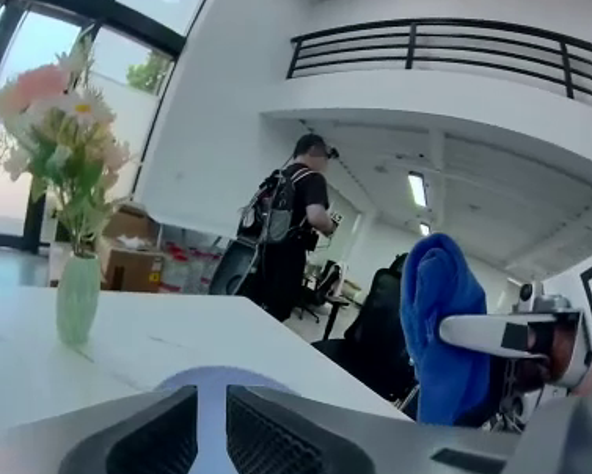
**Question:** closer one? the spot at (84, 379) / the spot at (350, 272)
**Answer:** Pretty sure it's the spot at (84, 379).

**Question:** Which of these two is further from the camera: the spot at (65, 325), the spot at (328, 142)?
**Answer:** The spot at (328, 142) is farther.

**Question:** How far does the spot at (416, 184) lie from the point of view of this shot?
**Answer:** It's roughly 332 centimeters from the lens.

